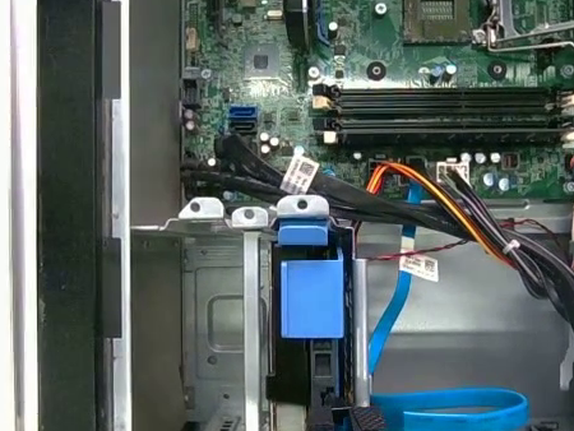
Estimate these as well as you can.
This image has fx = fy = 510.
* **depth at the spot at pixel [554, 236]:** 12.2 inches
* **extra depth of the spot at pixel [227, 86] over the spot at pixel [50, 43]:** 6.2 inches
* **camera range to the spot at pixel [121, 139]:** 6.5 inches
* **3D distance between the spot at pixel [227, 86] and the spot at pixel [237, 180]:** 3.3 inches
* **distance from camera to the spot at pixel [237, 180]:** 10.4 inches
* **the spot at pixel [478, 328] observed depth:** 12.6 inches
